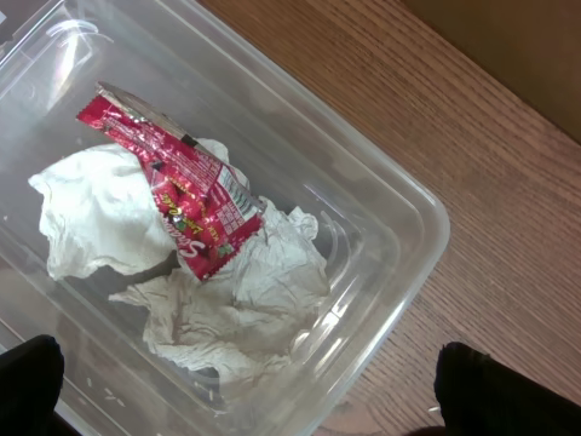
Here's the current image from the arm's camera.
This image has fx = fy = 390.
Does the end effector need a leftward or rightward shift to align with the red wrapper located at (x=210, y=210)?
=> Left
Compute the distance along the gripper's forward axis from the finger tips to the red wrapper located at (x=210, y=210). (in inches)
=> Around 6.1 in
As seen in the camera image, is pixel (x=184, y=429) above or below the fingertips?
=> Below
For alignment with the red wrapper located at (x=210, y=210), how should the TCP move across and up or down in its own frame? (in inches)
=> Left 1.0 in, then down 1.2 in
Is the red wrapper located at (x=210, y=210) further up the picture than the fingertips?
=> Yes
